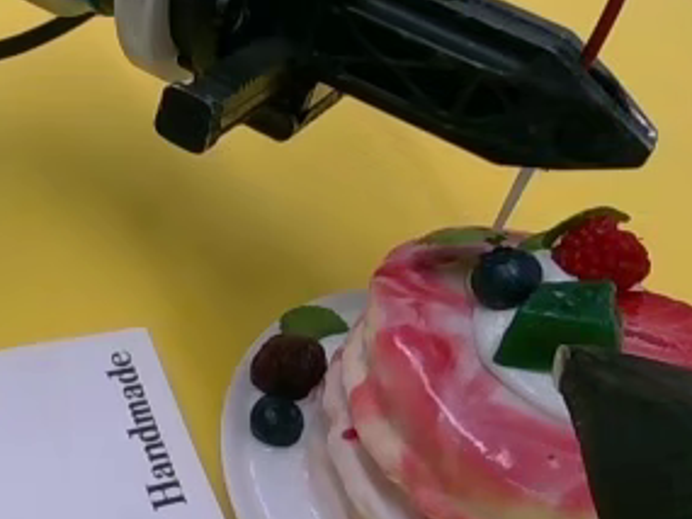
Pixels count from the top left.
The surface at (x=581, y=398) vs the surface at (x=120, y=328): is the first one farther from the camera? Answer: nope
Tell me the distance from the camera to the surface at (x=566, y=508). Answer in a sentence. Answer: The depth of the surface at (x=566, y=508) is 7.5 in.
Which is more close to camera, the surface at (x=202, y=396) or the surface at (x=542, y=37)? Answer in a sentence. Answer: Out of the surface at (x=202, y=396) and the surface at (x=542, y=37), closest to the camera is the surface at (x=542, y=37).
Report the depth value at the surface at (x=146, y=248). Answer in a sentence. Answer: The range from the camera to the surface at (x=146, y=248) is 11.6 in.
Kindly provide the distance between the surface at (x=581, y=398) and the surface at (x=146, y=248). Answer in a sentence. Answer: The surface at (x=146, y=248) lies at a distance from the surface at (x=581, y=398) of about 8.3 in.
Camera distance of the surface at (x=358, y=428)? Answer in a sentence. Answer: Along the camera's viewing axis, the surface at (x=358, y=428) is 8.4 in out.
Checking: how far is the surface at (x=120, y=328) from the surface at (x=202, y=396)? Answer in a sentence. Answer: The vector from the surface at (x=120, y=328) to the surface at (x=202, y=396) has a length of 1.3 in.
